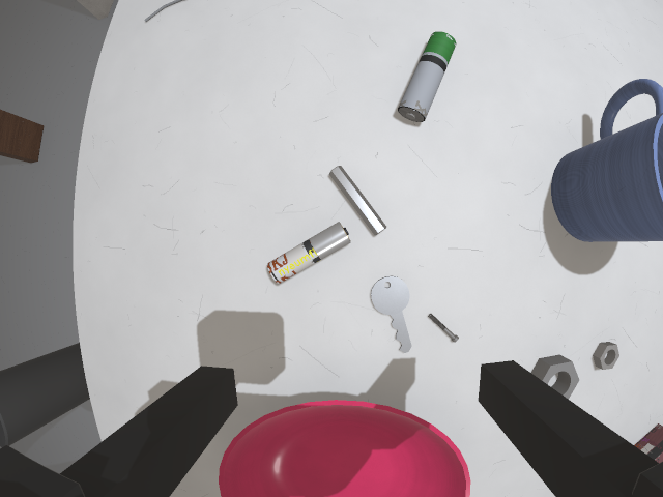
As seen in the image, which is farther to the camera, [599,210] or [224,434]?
[224,434]

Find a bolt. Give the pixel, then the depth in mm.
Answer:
(443, 328), 196 mm

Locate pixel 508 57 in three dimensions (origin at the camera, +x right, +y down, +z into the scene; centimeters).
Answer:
(12.6, -14.0, 19.4)

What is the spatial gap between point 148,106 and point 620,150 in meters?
0.306

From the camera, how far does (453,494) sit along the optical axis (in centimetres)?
17.1

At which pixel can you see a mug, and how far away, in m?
[628,178], 0.116 m

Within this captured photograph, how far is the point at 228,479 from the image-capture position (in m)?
0.177

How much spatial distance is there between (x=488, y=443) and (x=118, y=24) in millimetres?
465

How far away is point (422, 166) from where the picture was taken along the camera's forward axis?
20.0 centimetres

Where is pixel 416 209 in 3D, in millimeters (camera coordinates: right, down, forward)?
(52, -24, 200)

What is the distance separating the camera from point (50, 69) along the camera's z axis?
39.21 inches

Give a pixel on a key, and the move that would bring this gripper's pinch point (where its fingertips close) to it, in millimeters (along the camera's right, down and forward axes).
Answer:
(393, 305), offset (28, -14, 90)

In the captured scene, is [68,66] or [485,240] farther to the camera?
[68,66]

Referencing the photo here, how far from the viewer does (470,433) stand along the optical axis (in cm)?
19.9

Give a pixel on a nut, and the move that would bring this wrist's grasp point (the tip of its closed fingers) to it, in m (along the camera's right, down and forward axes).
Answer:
(554, 366), offset (0.137, 0.029, 0.068)

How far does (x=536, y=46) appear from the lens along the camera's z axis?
0.628 ft

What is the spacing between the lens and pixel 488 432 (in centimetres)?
19.8

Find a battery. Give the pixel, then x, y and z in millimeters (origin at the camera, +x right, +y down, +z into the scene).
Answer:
[309,253], at (-13, 3, 191)

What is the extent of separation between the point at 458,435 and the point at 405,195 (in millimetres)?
170

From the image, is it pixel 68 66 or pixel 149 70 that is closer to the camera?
pixel 149 70

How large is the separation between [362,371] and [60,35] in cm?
187.0

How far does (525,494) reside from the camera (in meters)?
0.195

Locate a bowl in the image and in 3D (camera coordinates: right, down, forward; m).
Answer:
[342, 455], at (0.005, 0.142, 0.201)
